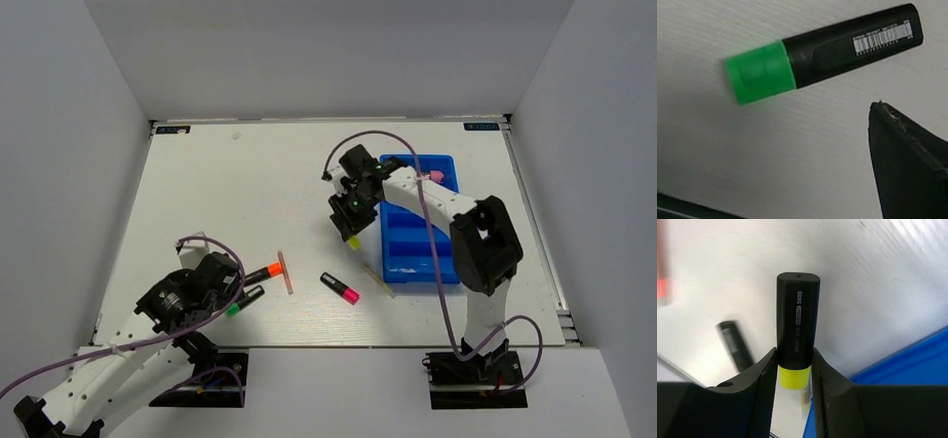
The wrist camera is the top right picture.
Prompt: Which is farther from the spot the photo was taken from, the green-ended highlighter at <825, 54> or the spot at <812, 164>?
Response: the spot at <812, 164>

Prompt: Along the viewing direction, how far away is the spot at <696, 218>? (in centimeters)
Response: 25.7 centimetres

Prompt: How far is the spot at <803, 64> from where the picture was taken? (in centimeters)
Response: 22.3 centimetres

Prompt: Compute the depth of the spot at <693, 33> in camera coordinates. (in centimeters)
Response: 22.5 centimetres

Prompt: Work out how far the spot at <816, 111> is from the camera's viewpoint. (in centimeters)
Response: 25.0 centimetres

